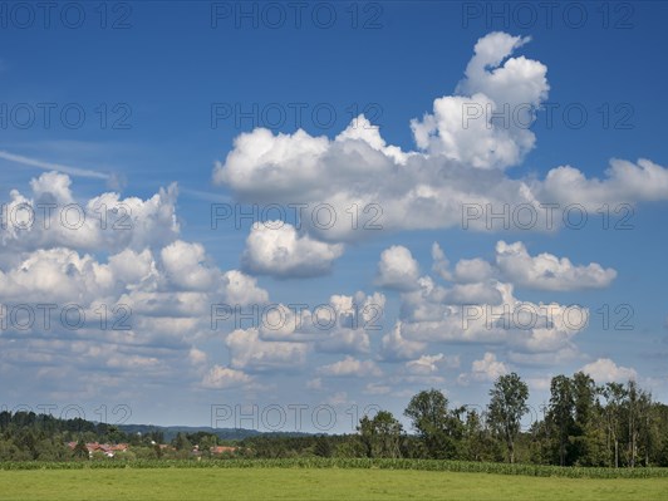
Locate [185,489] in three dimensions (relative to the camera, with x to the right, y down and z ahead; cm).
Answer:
(-1231, 1968, 6776)

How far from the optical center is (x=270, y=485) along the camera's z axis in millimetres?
70701

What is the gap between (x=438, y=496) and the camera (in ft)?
206

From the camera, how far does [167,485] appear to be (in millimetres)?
70826

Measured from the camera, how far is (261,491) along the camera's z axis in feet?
213

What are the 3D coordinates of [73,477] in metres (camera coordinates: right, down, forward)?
(-23.93, 20.83, 75.26)

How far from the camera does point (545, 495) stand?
6476 cm

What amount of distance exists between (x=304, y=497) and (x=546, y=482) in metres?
29.8

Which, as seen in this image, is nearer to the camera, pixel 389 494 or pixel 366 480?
pixel 389 494

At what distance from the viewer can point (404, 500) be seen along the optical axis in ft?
197

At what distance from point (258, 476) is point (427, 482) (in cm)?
1642

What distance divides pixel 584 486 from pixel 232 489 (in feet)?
105

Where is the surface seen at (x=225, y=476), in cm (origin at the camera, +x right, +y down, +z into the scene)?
(-1057, 2193, 7970)

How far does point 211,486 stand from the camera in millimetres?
70139

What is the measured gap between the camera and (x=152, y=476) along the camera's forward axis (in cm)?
7820

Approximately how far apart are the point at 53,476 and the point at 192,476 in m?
12.9

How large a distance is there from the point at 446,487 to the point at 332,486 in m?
10.2

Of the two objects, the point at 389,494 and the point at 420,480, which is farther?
the point at 420,480

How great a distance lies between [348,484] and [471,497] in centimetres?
1361

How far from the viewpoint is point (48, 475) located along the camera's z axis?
78202 millimetres
